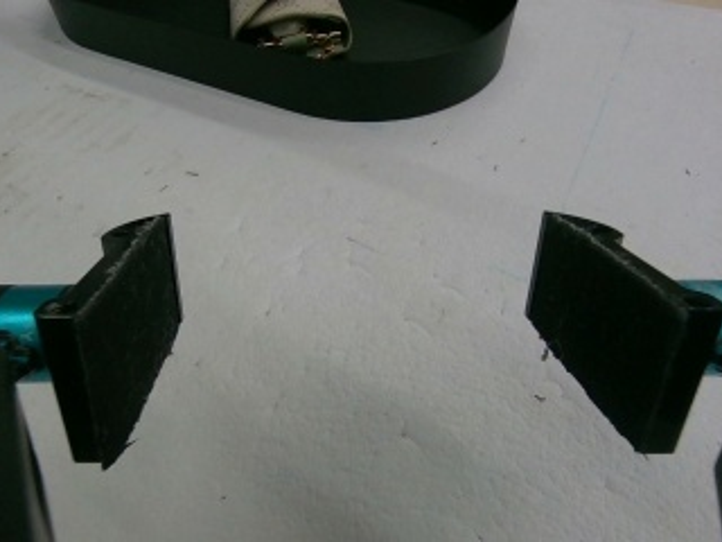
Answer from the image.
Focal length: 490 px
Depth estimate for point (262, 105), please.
Around 24.1 centimeters.
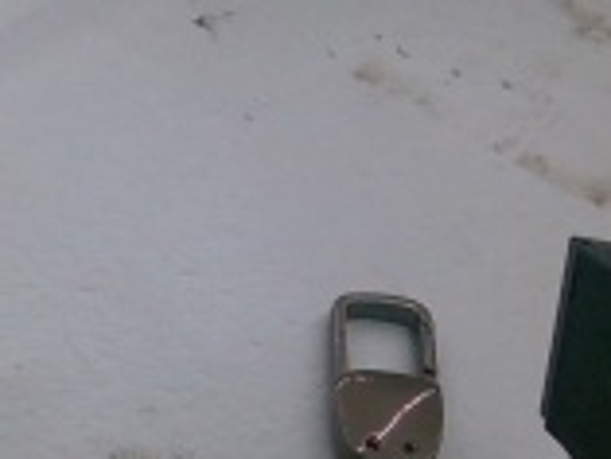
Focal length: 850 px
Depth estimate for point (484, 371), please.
Around 18.5 centimeters.
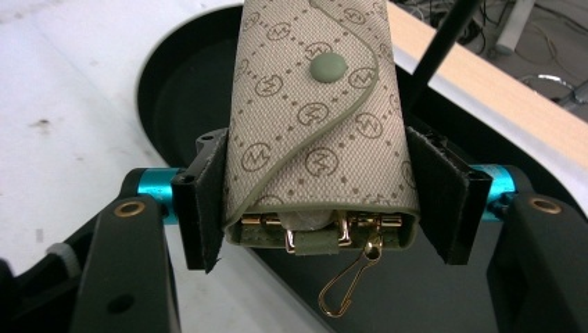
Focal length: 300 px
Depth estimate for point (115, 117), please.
Around 20.6 centimeters.
